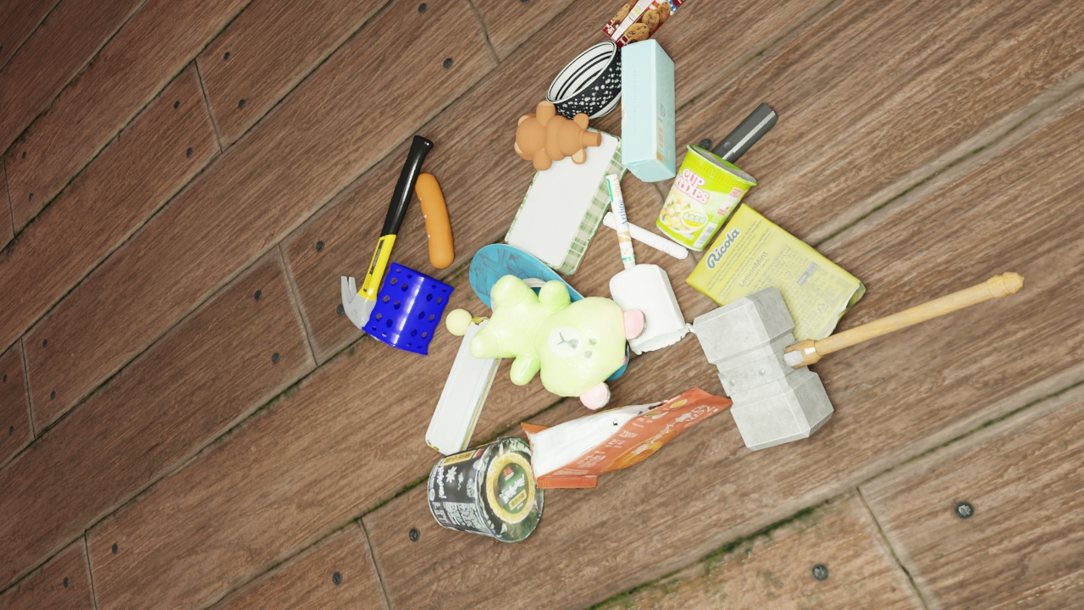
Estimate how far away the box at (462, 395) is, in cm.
114.6
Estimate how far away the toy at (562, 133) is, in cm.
107.2
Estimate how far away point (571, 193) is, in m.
1.08
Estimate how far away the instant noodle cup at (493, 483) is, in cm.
104.8
